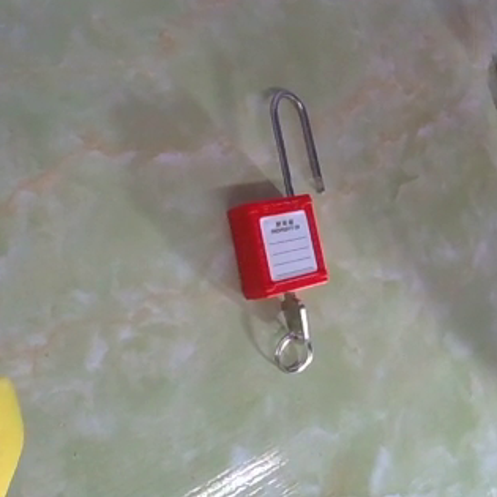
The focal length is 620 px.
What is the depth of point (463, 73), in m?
0.436
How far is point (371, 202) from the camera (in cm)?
36.2
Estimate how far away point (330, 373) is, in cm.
32.2
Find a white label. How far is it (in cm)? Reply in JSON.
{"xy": [291, 257], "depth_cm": 29.7}
